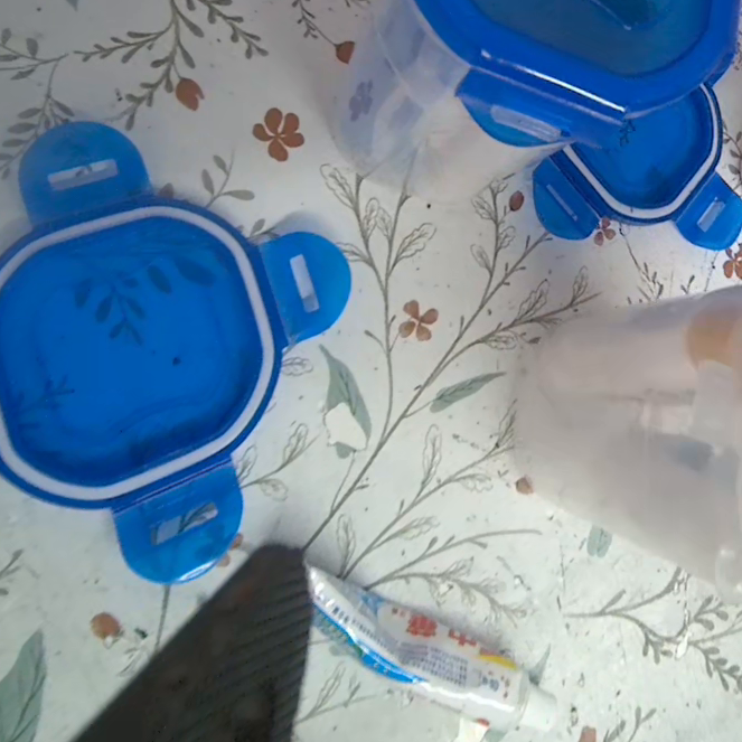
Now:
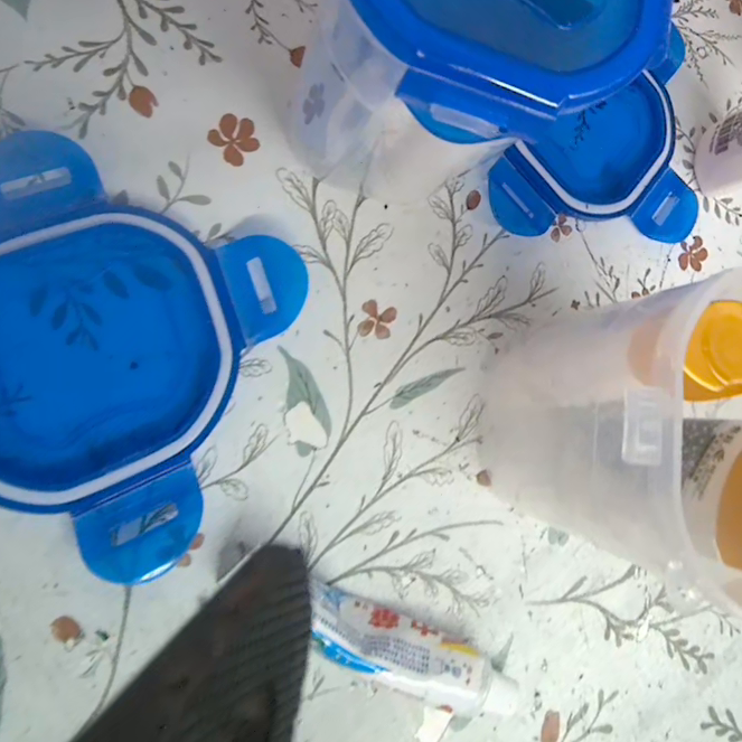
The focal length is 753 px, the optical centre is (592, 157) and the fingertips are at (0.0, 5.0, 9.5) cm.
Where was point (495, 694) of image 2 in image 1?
[532, 708]
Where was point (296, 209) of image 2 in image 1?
[339, 207]
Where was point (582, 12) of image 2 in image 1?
[645, 12]
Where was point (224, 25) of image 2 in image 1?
[271, 18]
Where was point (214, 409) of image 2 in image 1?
[255, 407]
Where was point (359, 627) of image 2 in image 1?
[396, 635]
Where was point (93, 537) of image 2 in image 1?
[133, 534]
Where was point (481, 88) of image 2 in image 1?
[546, 90]
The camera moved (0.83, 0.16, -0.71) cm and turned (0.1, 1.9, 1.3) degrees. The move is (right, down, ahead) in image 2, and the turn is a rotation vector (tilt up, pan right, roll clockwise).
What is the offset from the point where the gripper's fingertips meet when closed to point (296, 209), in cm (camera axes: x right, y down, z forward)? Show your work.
Same point in image 1: (339, 207)
Lens distortion: small
Corrected for the turn = (339, 207) rotated by (-0.1, -1.9, -1.3) degrees = (312, 215)
Parallax in x = 312 - 296 = 16 px
Pixels from centre = 312 - 592 = -280 px
Depth = (focal length * move right - pixels from centre * move ahead) / parallax = (753 * 0.83 - (-280) * (-0.71)) / 16 = (624.99 - 198.8) / 16 = 426.19 / 16 = 26.6 cm
Right of the camera = (x - centre x) * depth / focal length = (296 - 592) * 26.6 / 753 = -10.5 cm
Down from the camera = (y - centre y) * depth / focal length = (209 - 157) * 26.6 / 753 = 1.8 cm
Offset = (right, down, depth) - fingertips = (-10.5, 1.8, 26.6) - (0.0, 5.0, 9.5) = (-10.5, -3.2, 17.1) cm
Between the fingers? no
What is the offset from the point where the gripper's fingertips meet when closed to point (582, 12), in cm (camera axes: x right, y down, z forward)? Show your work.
Same point in image 1: (645, 12)
Lens distortion: small
Corrected for the turn = (645, 12) rotated by (-0.1, -1.9, -1.3) degrees = (617, 13)
Parallax in x = 617 - 582 = 35 px
Pixels from centre = 617 - 592 = 25 px
Depth = (focal length * move right - pixels from centre * move ahead) / parallax = (753 * 0.83 - 25 * (-0.71)) / 35 = (624.99 - (-17.75)) / 35 = 642.74 / 35 = 18.4 cm
Right of the camera: about -0.2 cm
Down from the camera: about -3.3 cm
Offset = (right, down, depth) - fingertips = (-0.2, -3.3, 18.4) - (0.0, 5.0, 9.5) = (-0.2, -8.3, 8.9) cm
Between the fingers? no
